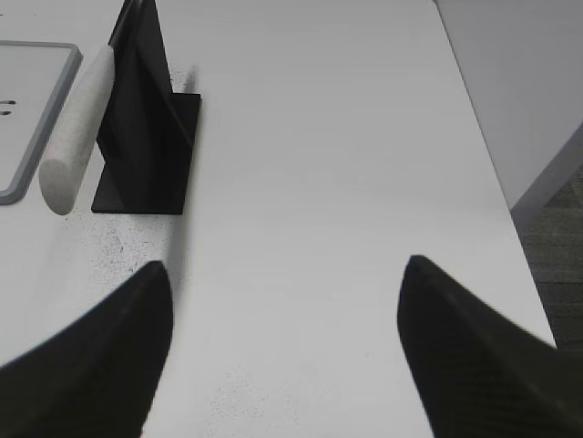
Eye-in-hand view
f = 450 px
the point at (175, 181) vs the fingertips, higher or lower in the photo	higher
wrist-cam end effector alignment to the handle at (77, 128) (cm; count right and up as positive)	(-11.8, +0.5)
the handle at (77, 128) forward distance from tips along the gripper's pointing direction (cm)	15.7
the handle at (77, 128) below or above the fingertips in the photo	above
